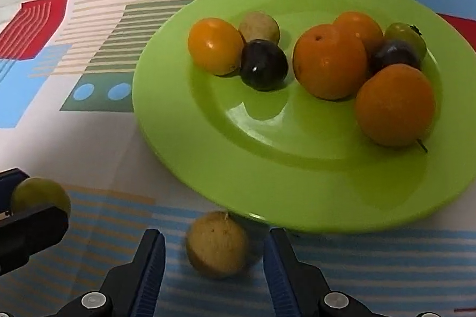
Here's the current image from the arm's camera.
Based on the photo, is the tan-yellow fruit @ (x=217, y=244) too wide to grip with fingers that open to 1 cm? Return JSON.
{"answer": true}
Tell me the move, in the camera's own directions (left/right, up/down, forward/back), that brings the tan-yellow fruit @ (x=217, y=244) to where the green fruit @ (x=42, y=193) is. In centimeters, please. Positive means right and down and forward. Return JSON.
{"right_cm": -7.5, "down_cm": -1.6, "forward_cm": 0.9}
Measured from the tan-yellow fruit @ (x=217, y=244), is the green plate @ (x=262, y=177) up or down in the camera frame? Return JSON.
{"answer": "up"}
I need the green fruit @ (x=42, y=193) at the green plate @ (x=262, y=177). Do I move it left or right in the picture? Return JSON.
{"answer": "right"}
